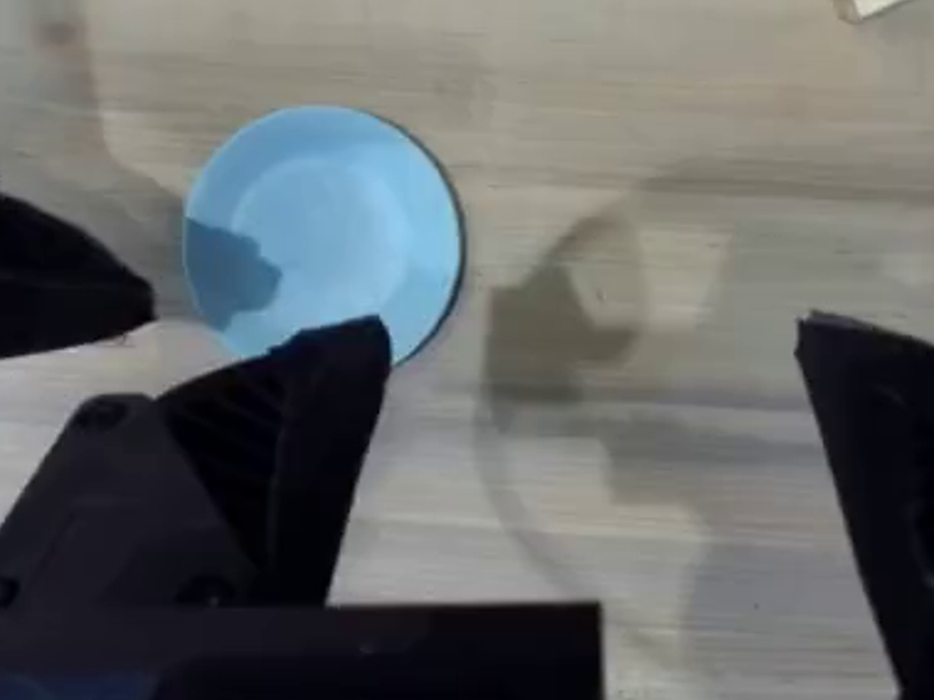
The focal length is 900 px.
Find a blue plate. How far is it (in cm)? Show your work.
Position in the image: (321, 237)
Endpoints: (186, 228), (462, 237)
Size in pixels = sqrt((462 - 186)^2 + (237 - 228)^2) = 276 px
True size: about 11.4 cm
Distance from the camera = focal length * true size / size in pixels = 900 * 11.4 / 276 = 37.2 cm
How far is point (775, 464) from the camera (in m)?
0.38
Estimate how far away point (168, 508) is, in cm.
12.2
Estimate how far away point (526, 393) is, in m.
0.38
